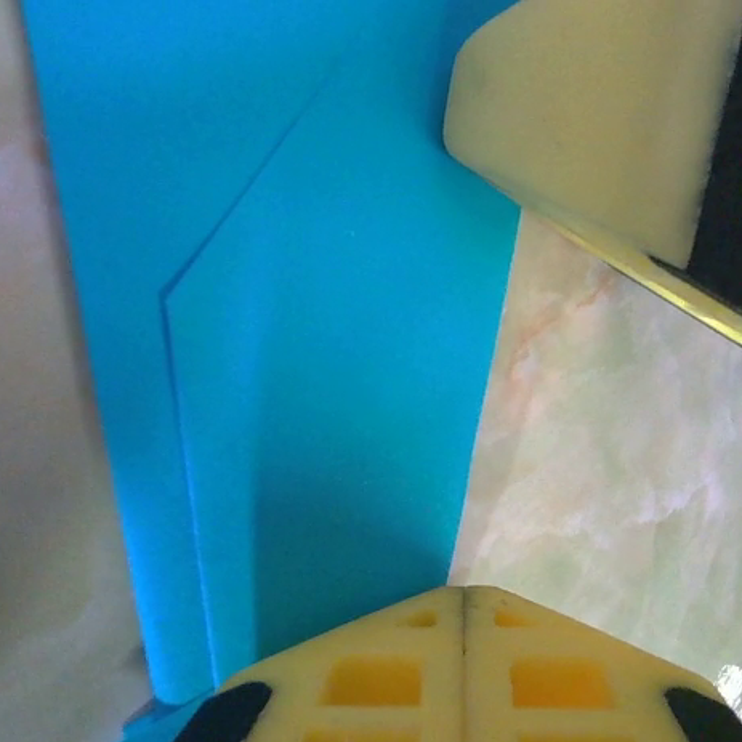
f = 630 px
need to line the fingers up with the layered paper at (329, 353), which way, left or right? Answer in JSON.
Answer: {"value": "left"}
